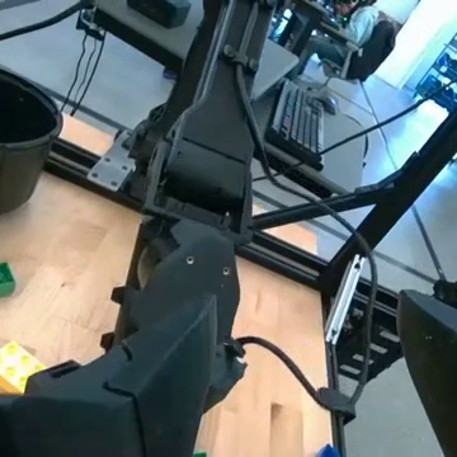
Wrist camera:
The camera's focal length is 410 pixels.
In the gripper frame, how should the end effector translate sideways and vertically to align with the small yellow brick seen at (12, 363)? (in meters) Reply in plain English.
Aligning the claw with the small yellow brick seen at (12, 363) in the end effector's frame takes 0.255 m left and 0.195 m down.
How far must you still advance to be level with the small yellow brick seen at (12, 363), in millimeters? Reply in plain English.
Along the gripper's pointing direction, the small yellow brick seen at (12, 363) lies ahead of the fingertips by 226 mm.
